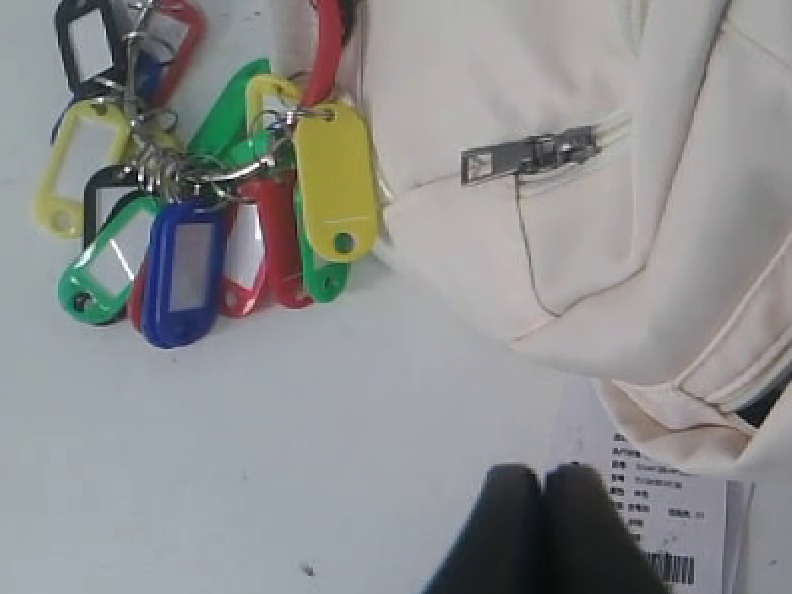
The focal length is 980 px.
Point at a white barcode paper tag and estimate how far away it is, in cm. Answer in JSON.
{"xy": [672, 510], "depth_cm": 31.7}
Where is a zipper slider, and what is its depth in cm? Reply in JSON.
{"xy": [528, 157], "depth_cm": 25.1}
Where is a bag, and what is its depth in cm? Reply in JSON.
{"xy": [778, 133], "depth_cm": 18.1}
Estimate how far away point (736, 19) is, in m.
0.171
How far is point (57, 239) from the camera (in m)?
0.334
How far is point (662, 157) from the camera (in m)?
0.191
